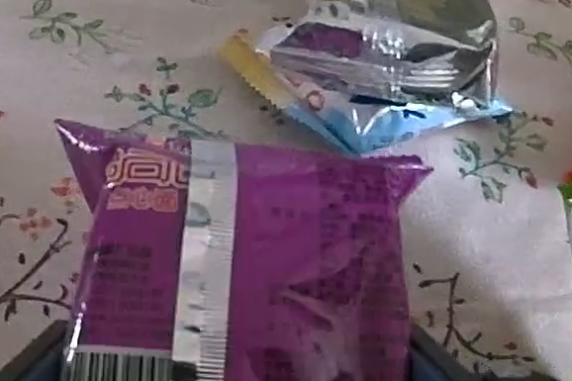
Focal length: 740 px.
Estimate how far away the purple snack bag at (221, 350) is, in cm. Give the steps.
Real size ≈ 6.0 cm
Edges: (70, 339), (407, 365)
Size in the image = √((407 − 70)² + (365 − 339)²) = 338 px
Distance = focal length × real size / size in the image = 740 × 6.0 / 338 = 13.1 cm
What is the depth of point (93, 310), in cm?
12.8
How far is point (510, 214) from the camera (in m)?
0.233
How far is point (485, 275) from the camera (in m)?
0.216
